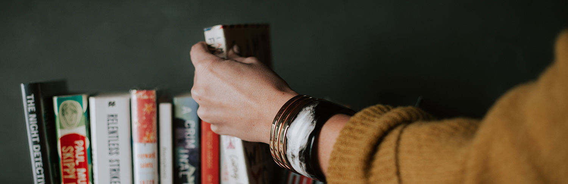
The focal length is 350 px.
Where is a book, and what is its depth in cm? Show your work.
Location: (242, 38)
Edges: (204, 33), (270, 45)
Size in pixels = sqrt((270 - 204)**2 + (45 - 33)**2) = 67 px
True size ~ 8.7 cm
Depth = focal length * true size / size in pixels = 350 * 8.7 / 67 = 45.4 cm
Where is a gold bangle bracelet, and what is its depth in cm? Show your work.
Location: (285, 129)
Edges: (280, 161), (302, 97)
Size in pixels = sqrt((302 - 280)**2 + (161 - 97)**2) = 68 px
True size ~ 6.1 cm
Depth = focal length * true size / size in pixels = 350 * 6.1 / 68 = 31.4 cm
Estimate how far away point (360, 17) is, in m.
0.64
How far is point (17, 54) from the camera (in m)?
0.58
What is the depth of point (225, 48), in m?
0.44
